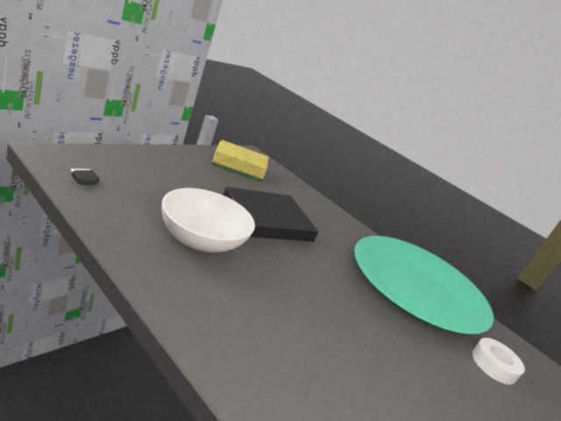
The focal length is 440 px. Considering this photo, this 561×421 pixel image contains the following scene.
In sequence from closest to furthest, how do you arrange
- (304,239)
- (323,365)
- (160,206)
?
(323,365) → (160,206) → (304,239)

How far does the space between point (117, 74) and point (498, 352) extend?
2.968ft

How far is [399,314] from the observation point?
611 millimetres

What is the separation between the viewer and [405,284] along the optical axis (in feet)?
2.244

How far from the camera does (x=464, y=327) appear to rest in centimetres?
61.1

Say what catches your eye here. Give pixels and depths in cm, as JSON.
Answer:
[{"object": "plate", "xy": [423, 284], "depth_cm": 70.6}, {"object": "sponge", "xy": [240, 160], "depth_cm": 82.3}, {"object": "box", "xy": [273, 215], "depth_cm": 68.9}]

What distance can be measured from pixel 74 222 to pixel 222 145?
14.71 inches

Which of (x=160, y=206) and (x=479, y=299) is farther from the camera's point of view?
(x=479, y=299)

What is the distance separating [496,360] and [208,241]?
1.309ft

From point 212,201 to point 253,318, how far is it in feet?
0.683

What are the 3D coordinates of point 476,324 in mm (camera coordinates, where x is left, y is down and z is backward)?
(-282, 165, -629)

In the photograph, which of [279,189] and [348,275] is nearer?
[348,275]

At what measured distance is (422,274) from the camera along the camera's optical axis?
735 mm

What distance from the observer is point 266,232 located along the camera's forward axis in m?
0.655

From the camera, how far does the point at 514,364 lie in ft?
1.868

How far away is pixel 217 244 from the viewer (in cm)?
53.5

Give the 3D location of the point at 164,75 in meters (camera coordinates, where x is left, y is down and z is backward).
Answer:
(0.280, -0.324, -1.052)

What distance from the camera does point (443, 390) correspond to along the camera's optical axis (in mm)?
504
